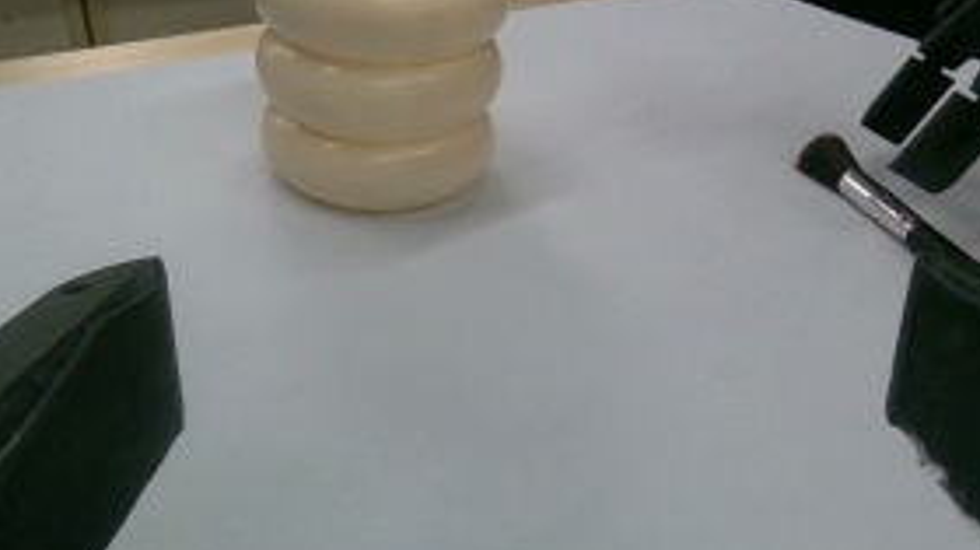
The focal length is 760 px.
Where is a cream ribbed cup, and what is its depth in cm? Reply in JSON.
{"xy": [379, 54], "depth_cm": 27.4}
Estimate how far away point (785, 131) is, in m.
0.421
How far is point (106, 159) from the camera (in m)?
0.338
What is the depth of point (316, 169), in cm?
30.5
